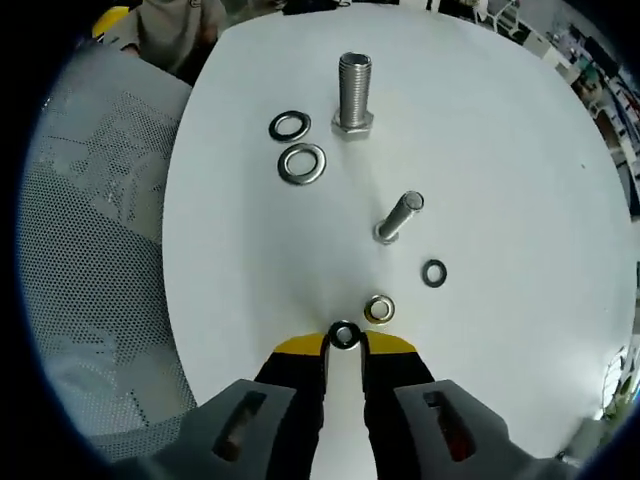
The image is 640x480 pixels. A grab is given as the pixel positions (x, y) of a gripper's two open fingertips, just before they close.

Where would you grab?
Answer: [[372, 228], [417, 217]]

